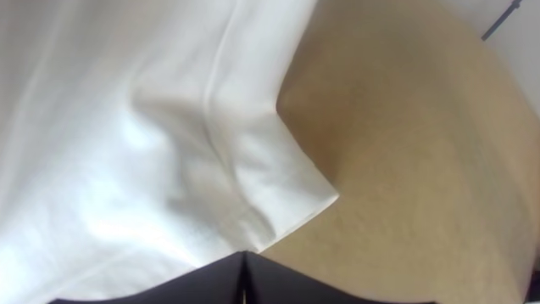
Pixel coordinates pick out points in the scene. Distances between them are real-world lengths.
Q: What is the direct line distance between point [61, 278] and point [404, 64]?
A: Around 0.314 m.
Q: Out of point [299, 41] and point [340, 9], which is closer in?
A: Point [299, 41], by the look of it.
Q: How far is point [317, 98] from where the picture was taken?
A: Point [317, 98] sits about 0.205 m away.
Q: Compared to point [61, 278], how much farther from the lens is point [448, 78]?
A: That's about 0.144 m.
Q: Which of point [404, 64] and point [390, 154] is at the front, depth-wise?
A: Closer: point [390, 154]
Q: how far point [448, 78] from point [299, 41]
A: Straight line: 0.168 m.
